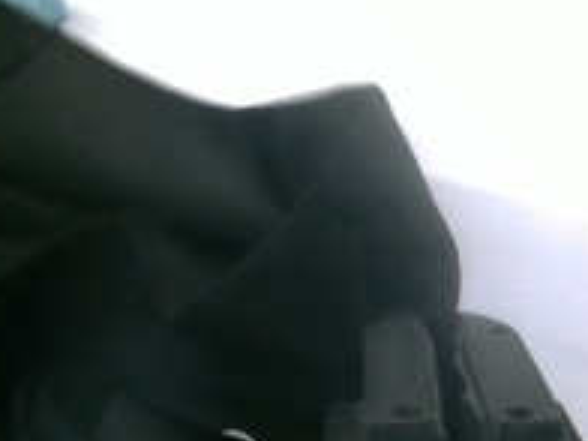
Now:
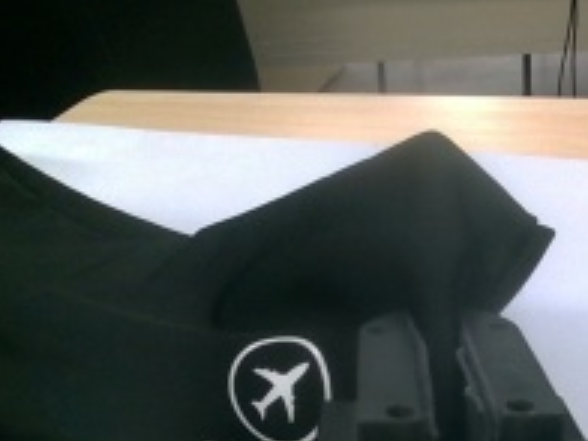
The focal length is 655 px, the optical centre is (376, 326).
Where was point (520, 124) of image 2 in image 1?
out of view
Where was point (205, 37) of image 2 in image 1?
out of view
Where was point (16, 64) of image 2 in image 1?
out of view
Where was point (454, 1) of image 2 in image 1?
out of view
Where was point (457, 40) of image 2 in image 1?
out of view
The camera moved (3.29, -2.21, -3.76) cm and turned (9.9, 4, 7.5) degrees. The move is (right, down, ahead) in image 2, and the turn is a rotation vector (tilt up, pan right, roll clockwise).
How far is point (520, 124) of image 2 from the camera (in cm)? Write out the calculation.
Match in image 1: out of view, so can't triangulate
Depth by eye ≈ 40.1 cm
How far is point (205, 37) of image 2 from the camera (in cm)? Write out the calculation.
Match in image 1: out of view, so can't triangulate
Depth by eye ≈ 119.1 cm
